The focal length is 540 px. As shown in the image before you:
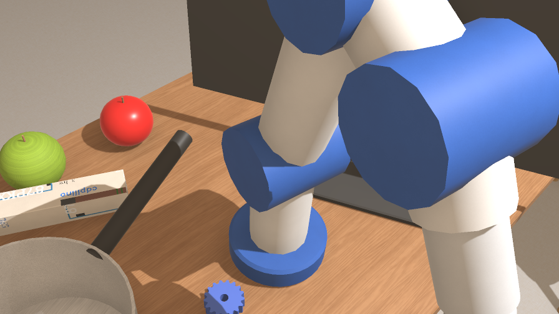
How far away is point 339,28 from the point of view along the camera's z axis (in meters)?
0.335

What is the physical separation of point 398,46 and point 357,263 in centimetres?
41.8

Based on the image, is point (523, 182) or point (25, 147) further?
point (523, 182)

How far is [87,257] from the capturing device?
568 mm

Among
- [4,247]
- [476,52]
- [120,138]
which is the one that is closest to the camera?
[476,52]

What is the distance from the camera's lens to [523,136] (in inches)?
12.84

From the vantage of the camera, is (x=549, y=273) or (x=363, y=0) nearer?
(x=363, y=0)

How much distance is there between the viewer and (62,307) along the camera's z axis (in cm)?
62.2

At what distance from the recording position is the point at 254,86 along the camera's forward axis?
76.5 cm

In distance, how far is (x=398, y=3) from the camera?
1.078 ft

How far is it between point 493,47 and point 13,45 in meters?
2.337

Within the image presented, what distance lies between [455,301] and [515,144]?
0.120 meters

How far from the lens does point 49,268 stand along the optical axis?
1.933 feet

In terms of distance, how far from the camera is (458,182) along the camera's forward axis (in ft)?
1.013

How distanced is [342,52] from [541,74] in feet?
0.444

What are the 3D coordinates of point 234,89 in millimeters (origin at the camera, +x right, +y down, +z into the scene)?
(-64, -98, 780)

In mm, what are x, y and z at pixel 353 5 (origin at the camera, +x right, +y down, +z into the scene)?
(45, -91, 326)
